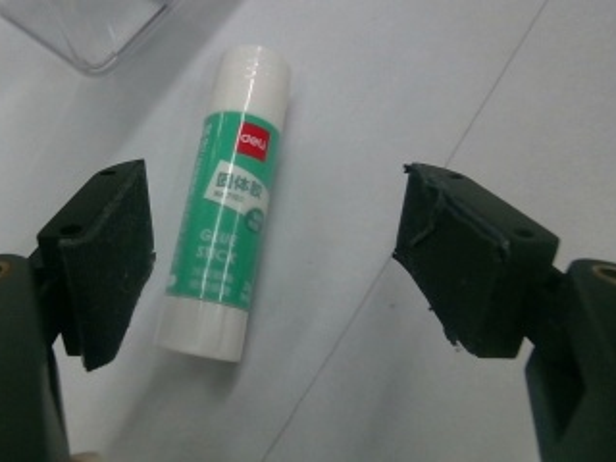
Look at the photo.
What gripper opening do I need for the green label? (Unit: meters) Approx. 0.023 meters
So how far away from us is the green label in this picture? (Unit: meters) Approx. 0.118 meters
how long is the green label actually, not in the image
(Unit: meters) Approx. 0.056 meters
